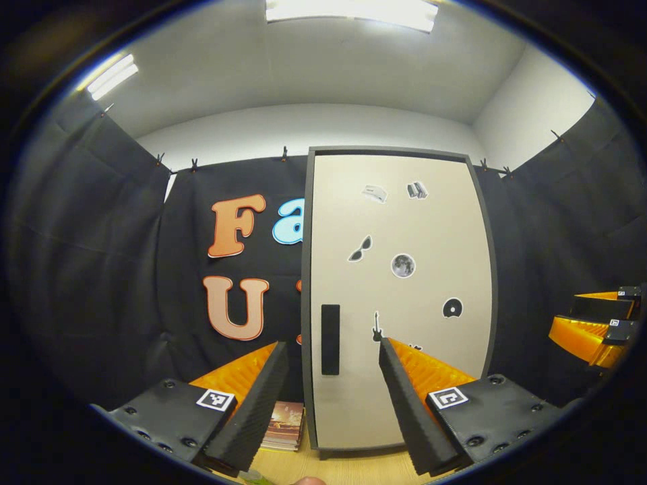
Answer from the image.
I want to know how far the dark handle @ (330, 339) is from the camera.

Estimated at 30.8 cm.

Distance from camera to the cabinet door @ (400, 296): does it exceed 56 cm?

no

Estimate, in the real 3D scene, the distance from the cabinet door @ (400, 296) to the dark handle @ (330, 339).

Around 14.3 cm.

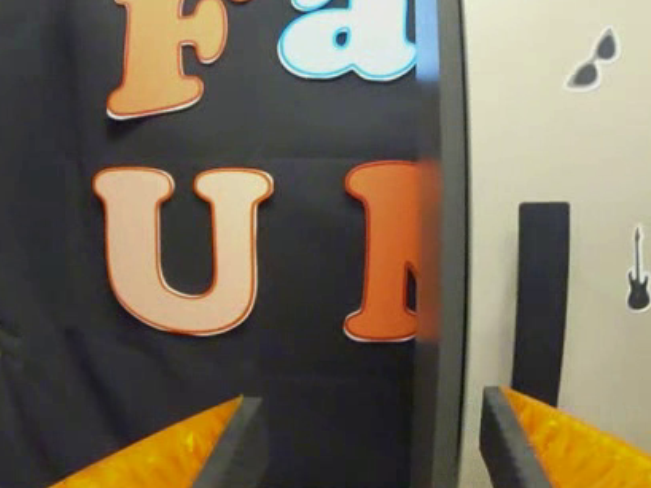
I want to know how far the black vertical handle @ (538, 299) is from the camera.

Estimated at 27.5 cm.

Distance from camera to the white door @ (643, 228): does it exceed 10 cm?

yes

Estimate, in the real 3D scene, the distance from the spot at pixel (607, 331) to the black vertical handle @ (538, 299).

Around 7.4 cm.

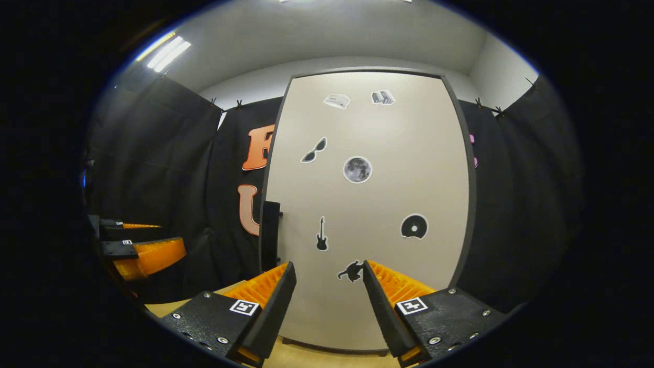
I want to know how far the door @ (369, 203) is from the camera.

Estimated at 27.8 cm.

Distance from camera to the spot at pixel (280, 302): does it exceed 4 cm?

yes

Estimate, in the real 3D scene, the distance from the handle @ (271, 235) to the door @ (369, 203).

Around 19.9 cm.

